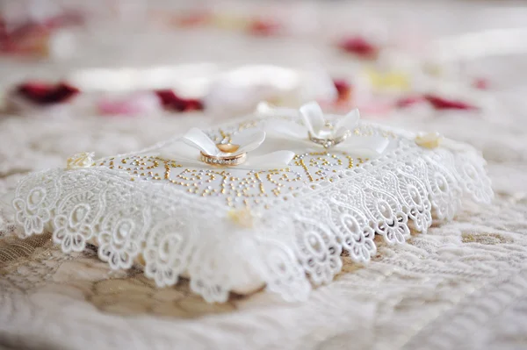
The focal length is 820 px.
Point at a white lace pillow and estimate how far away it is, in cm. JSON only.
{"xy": [252, 208], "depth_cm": 35.4}
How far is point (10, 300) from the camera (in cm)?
35.2
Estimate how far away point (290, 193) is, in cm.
36.6
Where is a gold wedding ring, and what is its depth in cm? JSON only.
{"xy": [225, 156], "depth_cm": 39.3}
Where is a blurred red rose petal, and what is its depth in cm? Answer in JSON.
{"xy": [46, 92], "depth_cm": 60.2}
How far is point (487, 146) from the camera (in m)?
0.522
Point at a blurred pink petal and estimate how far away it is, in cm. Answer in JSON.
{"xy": [129, 104], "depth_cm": 61.9}
